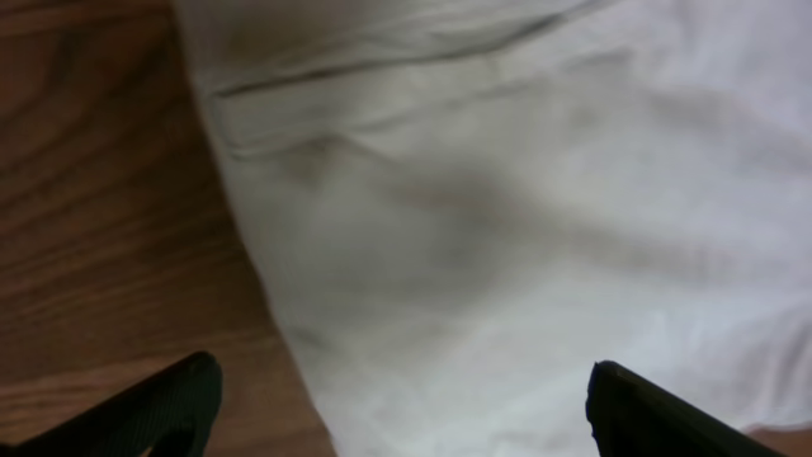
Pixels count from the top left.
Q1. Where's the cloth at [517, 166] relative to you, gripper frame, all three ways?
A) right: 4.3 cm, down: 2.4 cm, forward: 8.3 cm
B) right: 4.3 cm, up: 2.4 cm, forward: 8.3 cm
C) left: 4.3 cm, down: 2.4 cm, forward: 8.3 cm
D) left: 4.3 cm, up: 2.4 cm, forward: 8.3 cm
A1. B)

